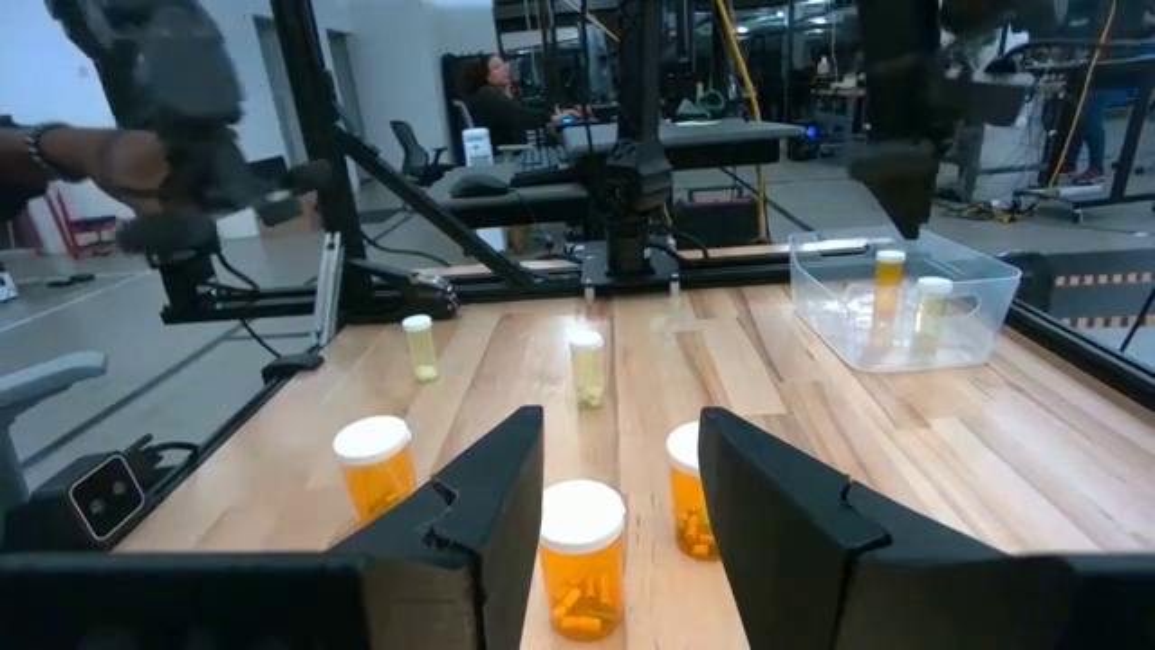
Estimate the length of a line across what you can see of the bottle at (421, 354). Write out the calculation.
Physical size: about 6.2 cm
Opposite edges: (415, 317), (426, 381)
Size in the image = sqrt((426 - 415)^2 + (381 - 317)^2) = 65 px
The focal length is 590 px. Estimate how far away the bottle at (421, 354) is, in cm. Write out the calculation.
Distance = focal length * physical size / size in the image = 590 * 6.2 / 65 = 56.3 cm
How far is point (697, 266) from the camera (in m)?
0.760
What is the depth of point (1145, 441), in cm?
38.5
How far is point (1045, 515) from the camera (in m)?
0.329
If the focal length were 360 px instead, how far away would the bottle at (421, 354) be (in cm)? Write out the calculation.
Distance = focal length * physical size / size in the image = 360 * 6.2 / 65 = 34.3 cm
